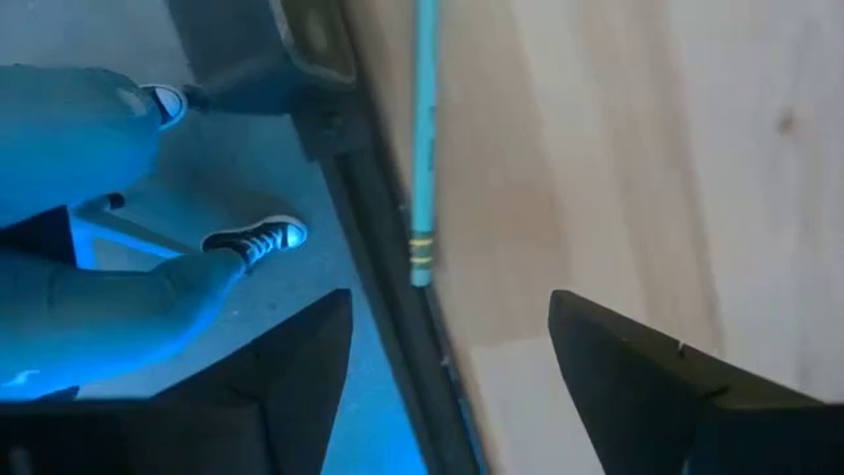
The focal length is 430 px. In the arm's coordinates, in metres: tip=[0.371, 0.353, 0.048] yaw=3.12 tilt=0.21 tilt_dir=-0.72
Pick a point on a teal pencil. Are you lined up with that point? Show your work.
Teal pencil: at (423, 145)
Where the gripper would land: (470, 257)
Offset right in the picture ≈ -0.017 m
Offset up in the picture ≈ 0.040 m
Picture right, in the arm's axes = (cos(yaw), sin(yaw)) = (cos(3.12), sin(3.12)) = (-1.000, 0.022)
Picture up, in the arm's axes = (-sin(yaw), cos(yaw)) = (-0.022, -1.000)
Move = offset right × picture right + offset up × picture up = -0.017 × (-1.000, 0.022) + 0.040 × (-0.022, -1.000) = (0.016, -0.040) m
Goal = tip + move = (0.371, 0.353) + (0.016, -0.040) = (0.387, 0.313) m
Distance to move = √(0.016² + (-0.040)²) = 0.043 m
Lined up (within 0.02 m)? 0.043 ≥ 0.02, so no
